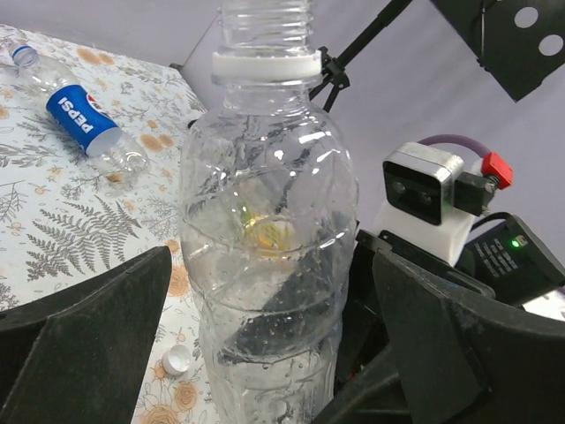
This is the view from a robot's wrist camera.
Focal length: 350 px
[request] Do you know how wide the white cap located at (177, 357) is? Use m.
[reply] 0.031 m
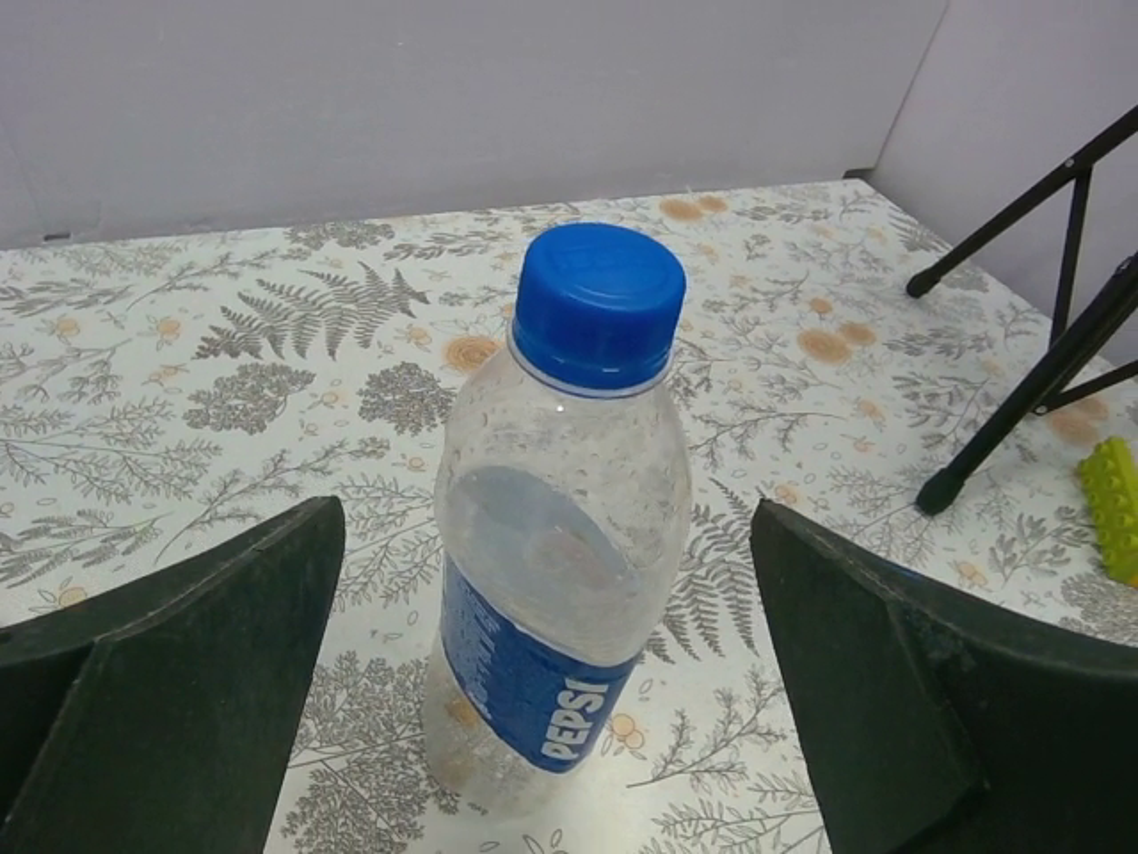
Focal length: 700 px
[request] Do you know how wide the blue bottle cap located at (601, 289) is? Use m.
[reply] 0.029 m
